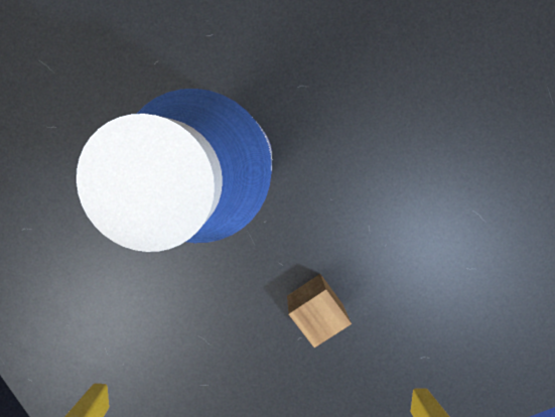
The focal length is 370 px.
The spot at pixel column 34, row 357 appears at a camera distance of 0.270 metres.
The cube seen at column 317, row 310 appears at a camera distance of 0.235 metres.
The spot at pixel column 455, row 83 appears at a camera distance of 0.240 metres.
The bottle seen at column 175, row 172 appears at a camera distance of 0.079 metres.
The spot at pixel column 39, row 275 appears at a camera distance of 0.258 metres.
